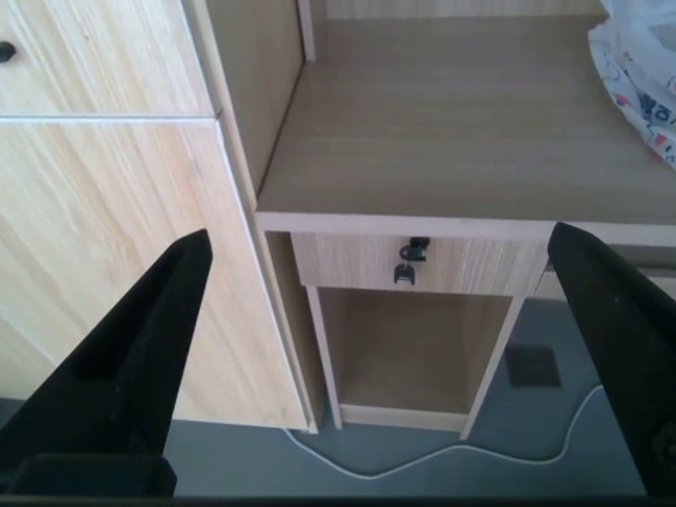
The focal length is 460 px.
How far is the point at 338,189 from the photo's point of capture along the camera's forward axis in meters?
0.475

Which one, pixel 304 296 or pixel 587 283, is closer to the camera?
pixel 587 283

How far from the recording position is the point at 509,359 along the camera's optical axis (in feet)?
3.337

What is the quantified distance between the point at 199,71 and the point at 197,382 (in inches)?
21.15

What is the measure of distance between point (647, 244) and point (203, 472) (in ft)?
2.726

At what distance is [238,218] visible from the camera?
462 mm

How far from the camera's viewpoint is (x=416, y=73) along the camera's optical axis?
2.009ft

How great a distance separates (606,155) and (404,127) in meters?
0.218

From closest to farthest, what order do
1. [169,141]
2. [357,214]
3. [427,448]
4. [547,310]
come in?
1. [169,141]
2. [357,214]
3. [427,448]
4. [547,310]

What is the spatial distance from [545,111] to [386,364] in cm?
54.9

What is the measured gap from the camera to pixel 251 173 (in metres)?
0.450

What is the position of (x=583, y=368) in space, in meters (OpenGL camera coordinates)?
(0.534, -0.249, -1.003)

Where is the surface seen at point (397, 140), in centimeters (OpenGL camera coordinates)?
(6.7, 12.8, -52.4)

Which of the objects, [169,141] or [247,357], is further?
[247,357]

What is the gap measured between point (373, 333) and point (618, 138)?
0.577 metres

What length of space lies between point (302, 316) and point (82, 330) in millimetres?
311

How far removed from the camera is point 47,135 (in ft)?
1.327

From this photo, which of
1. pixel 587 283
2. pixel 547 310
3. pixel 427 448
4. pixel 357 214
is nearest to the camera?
pixel 587 283

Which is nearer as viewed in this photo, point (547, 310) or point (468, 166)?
point (468, 166)

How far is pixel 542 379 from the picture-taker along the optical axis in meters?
0.989

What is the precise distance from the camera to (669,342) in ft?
0.301

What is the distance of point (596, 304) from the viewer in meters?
0.112

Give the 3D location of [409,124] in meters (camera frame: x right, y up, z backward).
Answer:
(0.083, 0.150, -0.543)
